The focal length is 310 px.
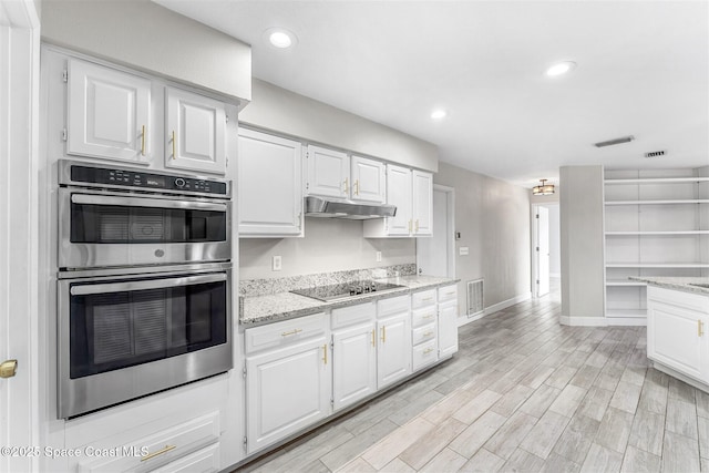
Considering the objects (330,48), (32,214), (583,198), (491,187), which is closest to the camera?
(32,214)

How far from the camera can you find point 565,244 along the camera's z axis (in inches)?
191

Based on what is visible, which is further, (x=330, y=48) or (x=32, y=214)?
(x=330, y=48)

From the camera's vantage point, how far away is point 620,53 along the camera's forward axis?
1.89 meters

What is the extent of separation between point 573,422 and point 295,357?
6.94ft

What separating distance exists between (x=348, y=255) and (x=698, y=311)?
10.3ft

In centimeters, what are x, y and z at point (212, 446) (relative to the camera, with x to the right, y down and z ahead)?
(-77, 114, 167)

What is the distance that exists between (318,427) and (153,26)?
2.62m

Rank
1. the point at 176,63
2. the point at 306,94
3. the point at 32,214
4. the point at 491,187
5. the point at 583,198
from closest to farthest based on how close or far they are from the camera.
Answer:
the point at 32,214 < the point at 176,63 < the point at 306,94 < the point at 583,198 < the point at 491,187

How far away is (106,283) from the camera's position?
1.38 metres

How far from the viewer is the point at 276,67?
2047 mm

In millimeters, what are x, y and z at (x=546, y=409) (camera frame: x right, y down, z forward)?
(1538, 1383, 2471)

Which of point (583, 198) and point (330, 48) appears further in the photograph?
point (583, 198)

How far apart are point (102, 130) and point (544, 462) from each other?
300 centimetres

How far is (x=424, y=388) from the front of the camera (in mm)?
2826

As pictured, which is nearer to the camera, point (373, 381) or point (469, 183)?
point (373, 381)

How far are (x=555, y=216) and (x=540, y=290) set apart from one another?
3375 mm

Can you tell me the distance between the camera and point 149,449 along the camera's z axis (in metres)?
1.49

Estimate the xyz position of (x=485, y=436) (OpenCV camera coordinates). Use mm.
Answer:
(908, 1386, 2135)

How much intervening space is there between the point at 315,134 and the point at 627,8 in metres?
1.95

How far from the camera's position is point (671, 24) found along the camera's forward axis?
163cm

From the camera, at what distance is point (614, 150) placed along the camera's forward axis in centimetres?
400

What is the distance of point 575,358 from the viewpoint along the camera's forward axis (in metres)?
3.51
